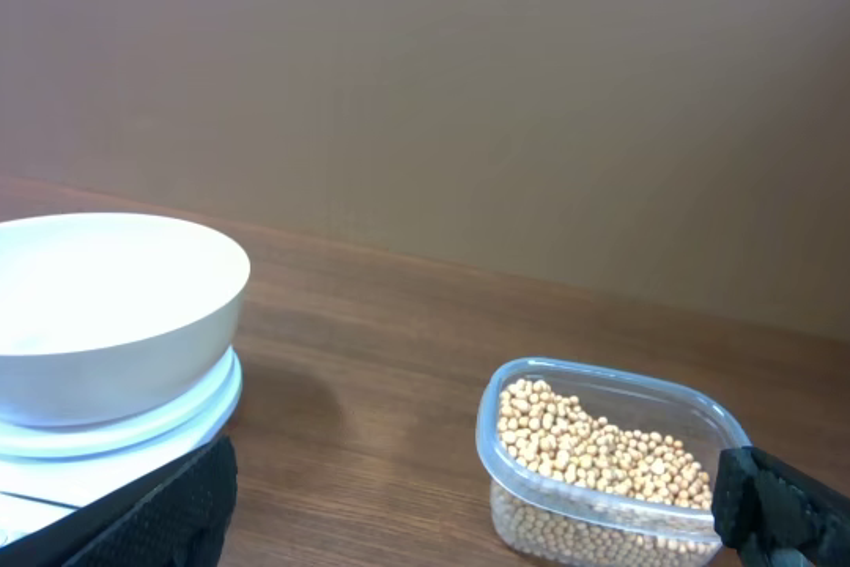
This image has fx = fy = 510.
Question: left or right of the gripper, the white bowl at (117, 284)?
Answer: left

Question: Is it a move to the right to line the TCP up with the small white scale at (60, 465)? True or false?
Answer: false

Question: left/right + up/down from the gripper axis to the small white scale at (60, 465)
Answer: left: 22.0 centimeters, down: 12.3 centimeters

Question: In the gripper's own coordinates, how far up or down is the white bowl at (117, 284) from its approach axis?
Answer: down: 7.8 centimeters

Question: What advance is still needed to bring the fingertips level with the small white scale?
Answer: ~12.6 centimeters

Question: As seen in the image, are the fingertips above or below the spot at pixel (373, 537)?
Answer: above

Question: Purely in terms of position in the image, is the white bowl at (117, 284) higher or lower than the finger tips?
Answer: higher

